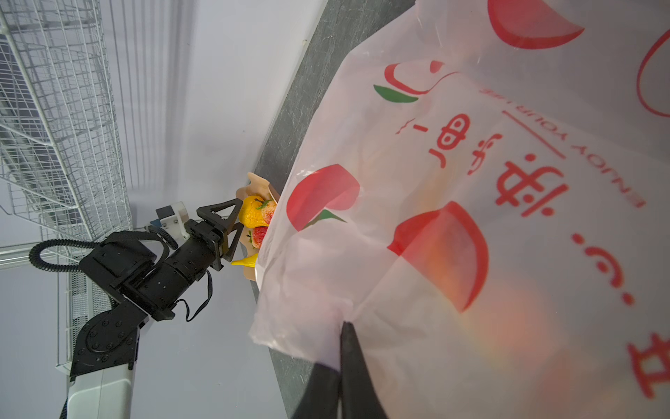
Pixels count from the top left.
Between the spot at pixel (164,281) and the spot at pixel (159,115), the more distant from the lens is the spot at pixel (159,115).
The distance of the spot at pixel (335,354) from the spot at pixel (259,372) is about seventy-eight centimetres.
Taking depth into account, the spot at pixel (207,254) and the spot at pixel (247,350) are forty-five centimetres apart.
The spot at pixel (174,284) is at a depth of thirty-six centimetres.
Along the camera's viewing axis, the spot at pixel (335,354) is seven centimetres out.
